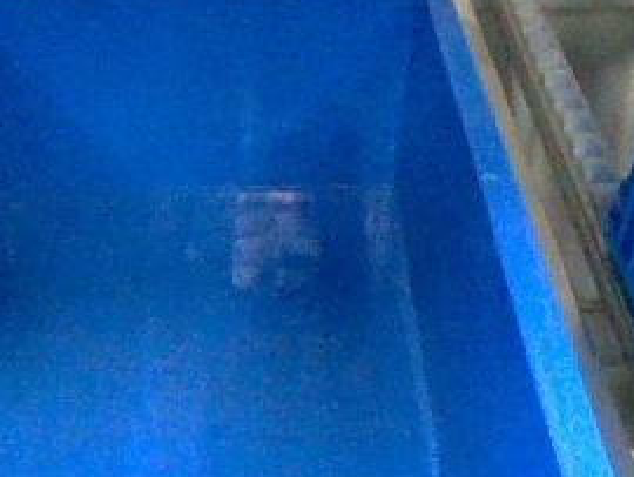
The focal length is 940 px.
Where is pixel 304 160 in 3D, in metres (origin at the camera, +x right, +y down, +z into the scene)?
(-0.011, -0.061, 0.746)

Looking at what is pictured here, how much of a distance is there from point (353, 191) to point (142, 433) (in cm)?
28.7

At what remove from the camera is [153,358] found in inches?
23.92

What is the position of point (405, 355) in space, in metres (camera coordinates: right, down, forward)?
(0.057, 0.077, 0.614)

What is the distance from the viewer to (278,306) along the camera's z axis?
25.63 inches

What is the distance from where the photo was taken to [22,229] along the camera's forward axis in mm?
713

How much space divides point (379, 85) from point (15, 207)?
30.1 cm

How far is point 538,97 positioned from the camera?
80.9 centimetres

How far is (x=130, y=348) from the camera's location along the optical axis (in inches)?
24.12

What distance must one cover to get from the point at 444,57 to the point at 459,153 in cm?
8.6

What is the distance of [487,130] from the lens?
53.0cm

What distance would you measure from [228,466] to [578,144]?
0.386 m

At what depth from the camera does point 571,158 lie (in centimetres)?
73.5

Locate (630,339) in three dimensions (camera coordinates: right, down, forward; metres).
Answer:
(0.196, 0.064, 0.595)

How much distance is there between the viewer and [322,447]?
1.807 feet

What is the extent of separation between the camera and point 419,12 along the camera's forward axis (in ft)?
2.231

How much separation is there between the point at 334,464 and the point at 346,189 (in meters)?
0.276
